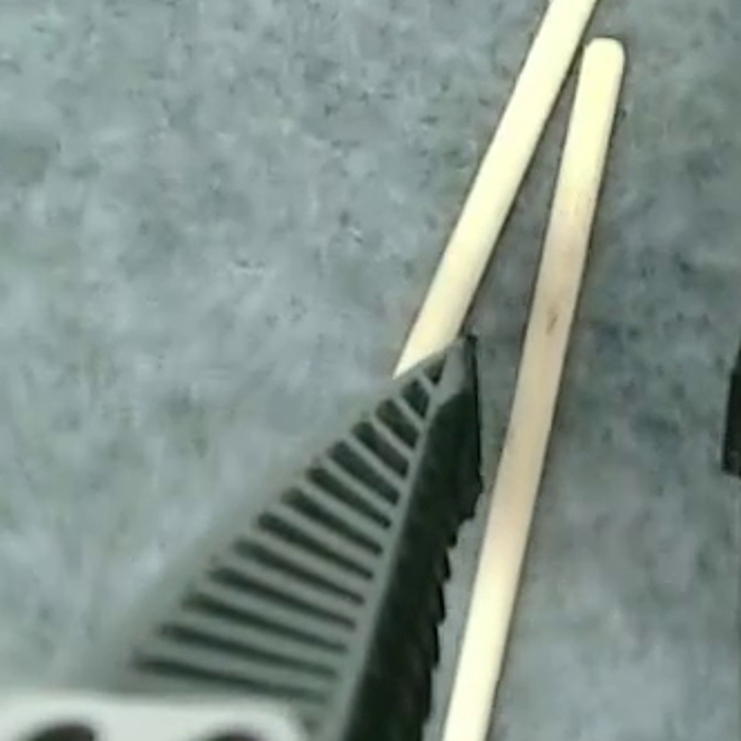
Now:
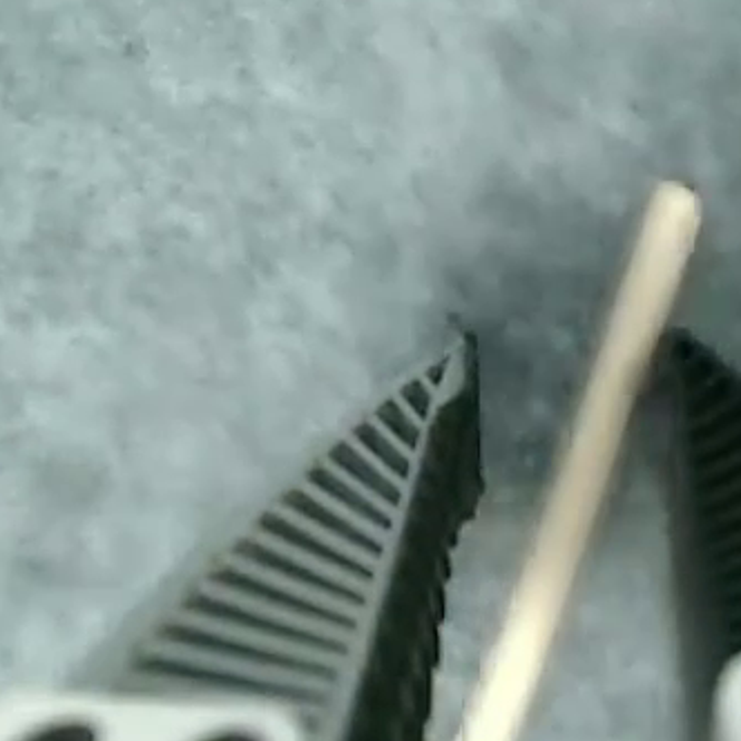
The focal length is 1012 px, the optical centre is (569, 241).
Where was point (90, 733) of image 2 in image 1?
on the gripper
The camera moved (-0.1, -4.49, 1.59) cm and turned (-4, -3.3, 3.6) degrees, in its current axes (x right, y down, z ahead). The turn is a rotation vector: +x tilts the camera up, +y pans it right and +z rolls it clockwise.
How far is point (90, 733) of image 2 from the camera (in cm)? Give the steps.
Match in image 1: it moves with the camera, so can't triangulate
Estimated depth ≈ 7.0 cm
